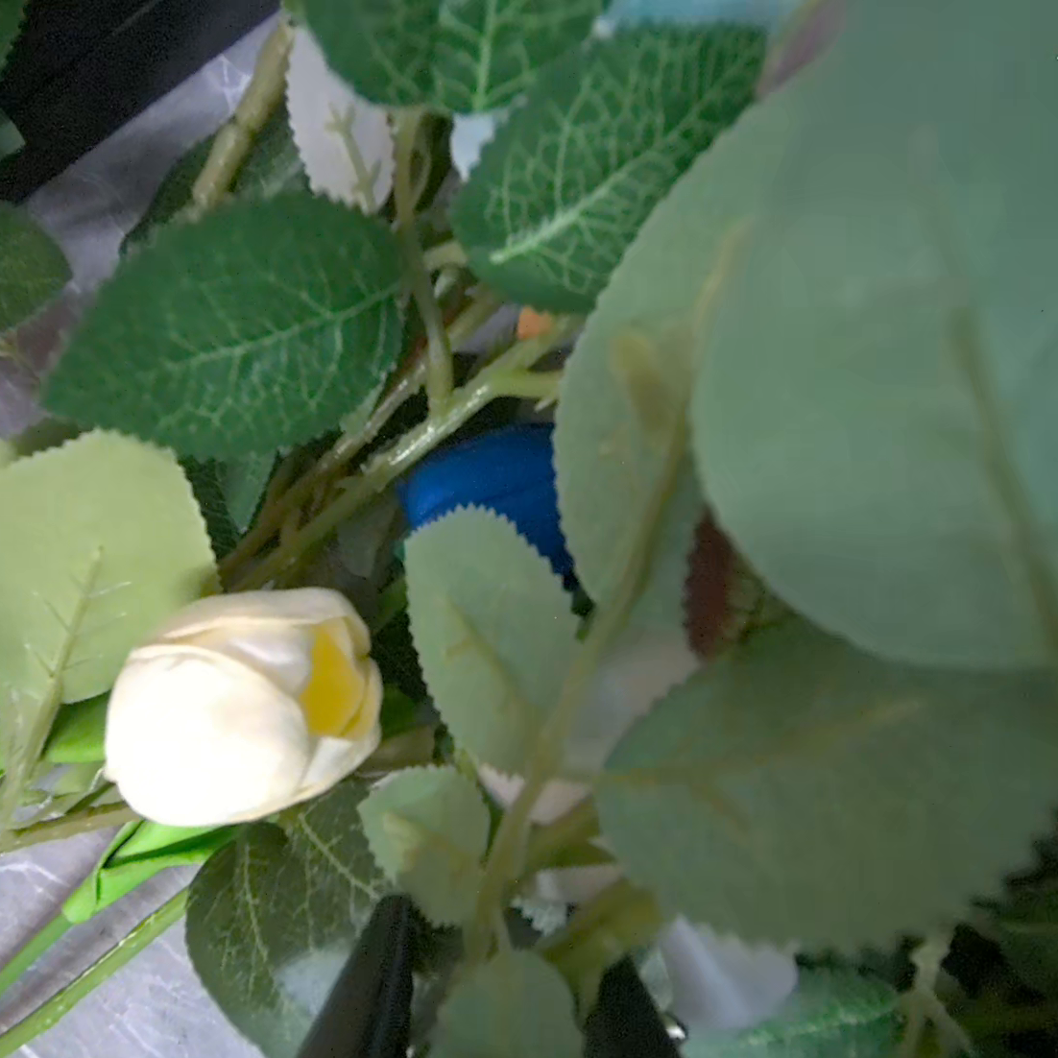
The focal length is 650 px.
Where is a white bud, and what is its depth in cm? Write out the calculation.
Position in the image: (242, 717)
Endpoints: (106, 721), (381, 695)
Size in pixels = √((381 - 106)² + (721 - 695)²) = 276 px
Physical size ≈ 4.1 cm
Depth = focal length · physical size / size in pixels = 650 · 4.1 / 276 = 9.7 cm
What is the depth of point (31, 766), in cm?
12.2
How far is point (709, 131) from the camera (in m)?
0.074
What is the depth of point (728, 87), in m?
0.072
